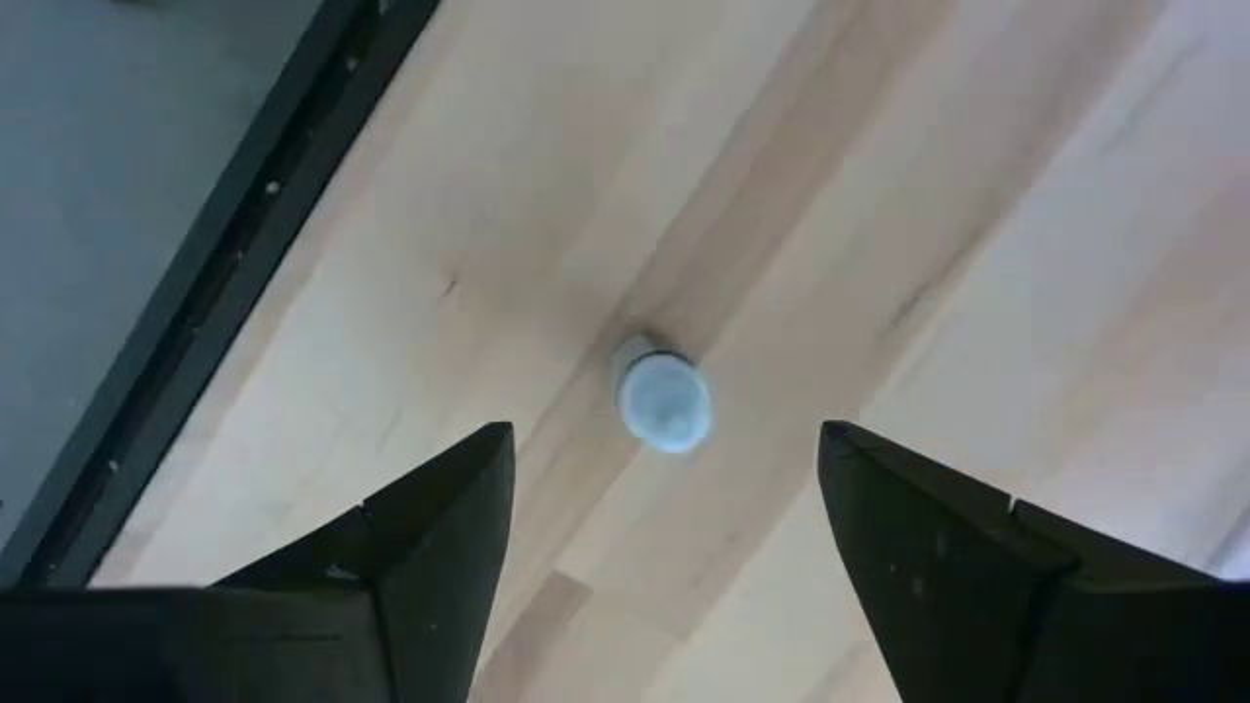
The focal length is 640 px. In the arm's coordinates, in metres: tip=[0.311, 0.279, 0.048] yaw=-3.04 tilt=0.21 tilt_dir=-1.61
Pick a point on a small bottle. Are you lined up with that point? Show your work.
Small bottle: pixel (661, 387)
Spot straight below the gripper: (672, 432)
Error right in the picture ≈ -0.002 m
Error up in the picture ≈ 0.008 m
Picture right, in the arm's axes = (cos(yaw), sin(yaw)) = (cos(-3.04), sin(-3.04)) = (-0.995, -0.101)
Picture up, in the arm's axes = (-sin(yaw), cos(yaw)) = (0.101, -0.995)
Move = error right × picture right + error up × picture up = -0.002 × (-0.995, -0.101) + 0.008 × (0.101, -0.995) = (0.003, -0.008) m
New position = tip + move = (0.311, 0.279) + (0.003, -0.008) = (0.314, 0.271) m
Distance to move = √(0.003² + (-0.008)²) = 0.009 m
Lined up (within 0.02 m)? 0.009 < 0.02, so yes
